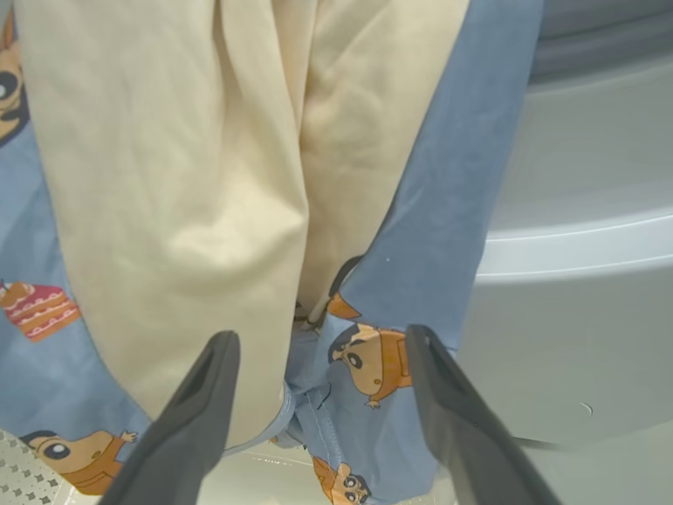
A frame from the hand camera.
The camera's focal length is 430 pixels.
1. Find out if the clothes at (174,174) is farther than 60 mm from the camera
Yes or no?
Yes
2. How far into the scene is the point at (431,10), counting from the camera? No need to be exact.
110 mm
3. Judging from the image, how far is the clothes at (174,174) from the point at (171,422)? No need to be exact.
62 mm
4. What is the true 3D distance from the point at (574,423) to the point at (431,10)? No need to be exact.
355 mm
